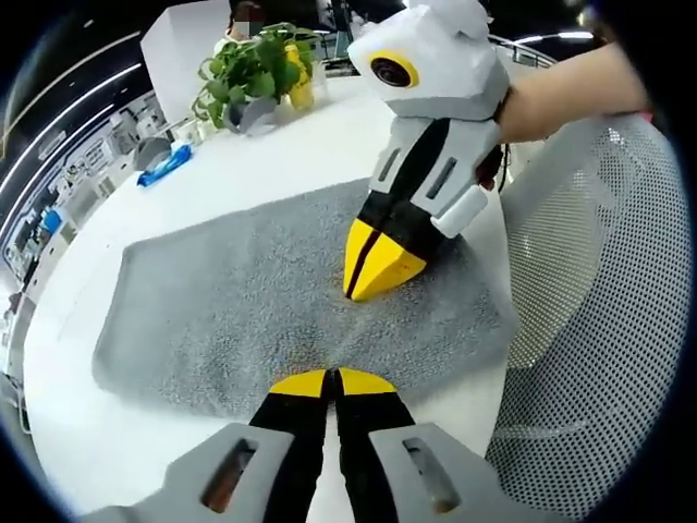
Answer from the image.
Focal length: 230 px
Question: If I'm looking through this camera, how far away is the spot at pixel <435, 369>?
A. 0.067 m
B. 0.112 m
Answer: B

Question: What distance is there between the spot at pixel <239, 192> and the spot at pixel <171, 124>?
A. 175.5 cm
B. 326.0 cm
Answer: B

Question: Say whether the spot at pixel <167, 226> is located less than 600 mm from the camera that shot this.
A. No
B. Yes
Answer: B

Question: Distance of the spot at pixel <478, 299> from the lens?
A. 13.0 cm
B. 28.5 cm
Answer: A

